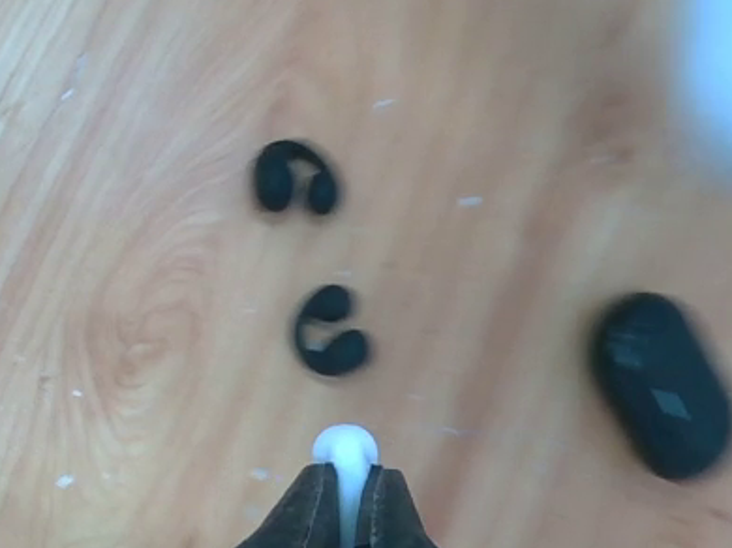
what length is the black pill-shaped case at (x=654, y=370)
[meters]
0.063 meters.
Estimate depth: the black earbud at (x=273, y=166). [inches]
9.1 inches.
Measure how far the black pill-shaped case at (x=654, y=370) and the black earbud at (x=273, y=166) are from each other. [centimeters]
13.4 centimeters.
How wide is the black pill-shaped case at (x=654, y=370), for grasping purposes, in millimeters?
37 millimeters.
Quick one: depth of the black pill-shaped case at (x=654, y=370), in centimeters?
25.6 centimeters.
